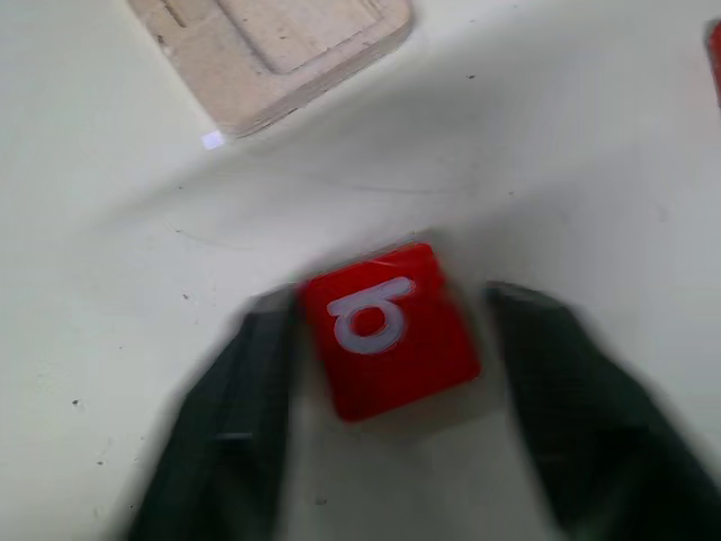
If I'm looking through this camera, how far away is the spot at column 451, row 353? Answer: 3.7 in
Going by depth from the camera, is the spot at column 216, row 363 the nearer one relative to the spot at column 291, row 183? (Y/N) Answer: Y
For this image, is the spot at column 297, row 224 less than 3 in away from the camera? (Y/N) Answer: N
